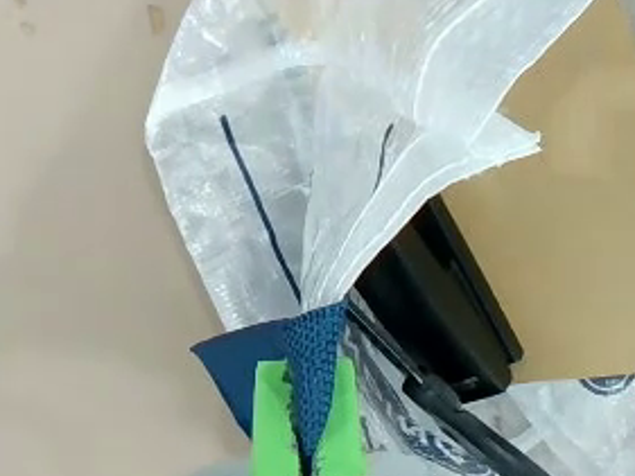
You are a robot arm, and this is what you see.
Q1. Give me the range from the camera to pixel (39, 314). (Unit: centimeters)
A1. About 33.4 centimeters from the camera.

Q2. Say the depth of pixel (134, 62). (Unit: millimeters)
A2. Close to 339 millimeters.

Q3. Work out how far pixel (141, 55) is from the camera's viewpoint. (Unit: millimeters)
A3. Somewhere near 340 millimeters.

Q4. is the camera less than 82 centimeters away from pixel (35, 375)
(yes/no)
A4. Yes.

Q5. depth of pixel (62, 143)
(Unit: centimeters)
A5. The camera is 33.3 centimeters from pixel (62, 143).

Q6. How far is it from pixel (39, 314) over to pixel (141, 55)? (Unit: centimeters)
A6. It's about 11.9 centimeters.

